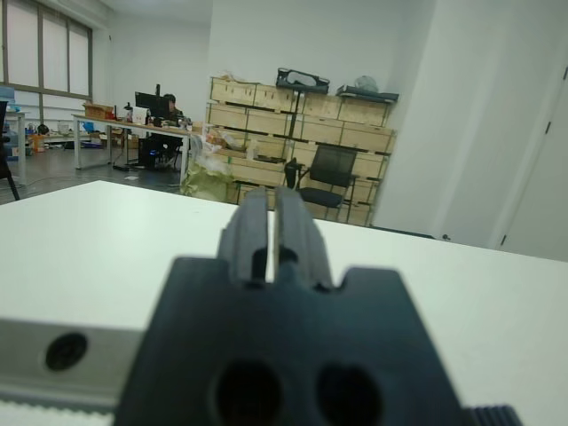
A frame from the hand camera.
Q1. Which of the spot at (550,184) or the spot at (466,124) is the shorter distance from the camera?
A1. The spot at (550,184)

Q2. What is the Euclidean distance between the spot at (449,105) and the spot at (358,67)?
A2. About 105 cm

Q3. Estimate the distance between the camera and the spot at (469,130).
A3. About 207 cm

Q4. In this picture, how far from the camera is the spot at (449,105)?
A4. About 207 cm

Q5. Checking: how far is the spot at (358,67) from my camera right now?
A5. About 271 cm

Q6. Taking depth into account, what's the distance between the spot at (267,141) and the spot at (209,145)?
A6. About 56 cm

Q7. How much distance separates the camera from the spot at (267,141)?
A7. About 250 cm

